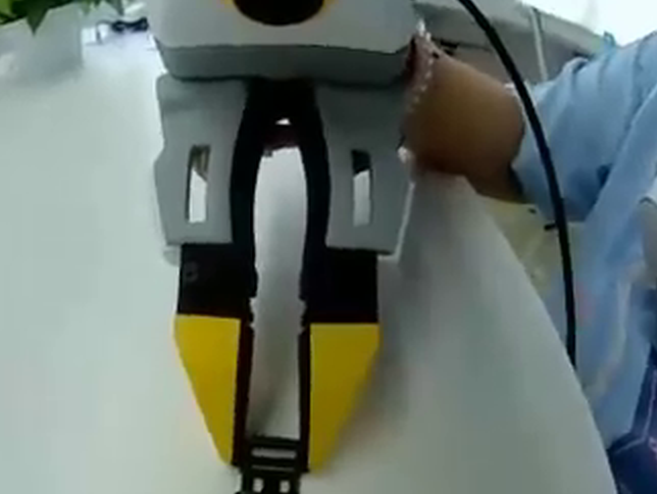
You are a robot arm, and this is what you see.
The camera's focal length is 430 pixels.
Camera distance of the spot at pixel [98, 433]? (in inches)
5.1 in
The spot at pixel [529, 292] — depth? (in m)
0.215 m
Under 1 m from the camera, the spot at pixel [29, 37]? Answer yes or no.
yes
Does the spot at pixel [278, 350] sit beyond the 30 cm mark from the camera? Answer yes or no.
no
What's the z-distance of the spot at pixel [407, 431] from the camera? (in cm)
14.5 cm
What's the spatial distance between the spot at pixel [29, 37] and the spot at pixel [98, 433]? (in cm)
80.3 cm
